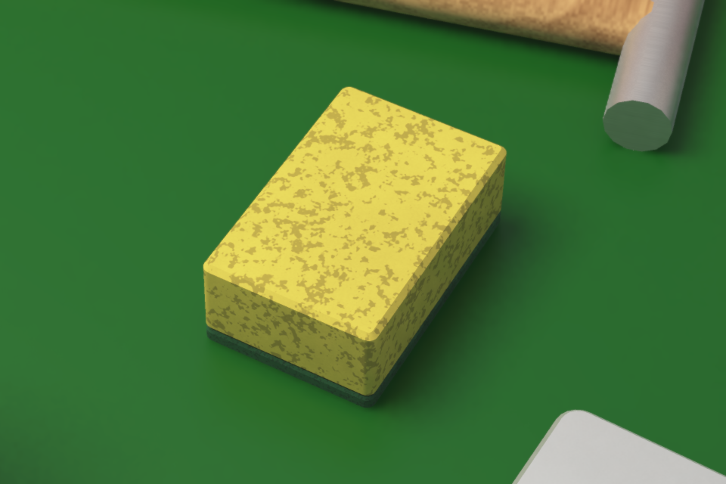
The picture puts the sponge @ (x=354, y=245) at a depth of 802 mm.
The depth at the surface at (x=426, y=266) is 798 mm.
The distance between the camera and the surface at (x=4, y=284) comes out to 839 mm.
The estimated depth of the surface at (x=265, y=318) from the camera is 796 mm.
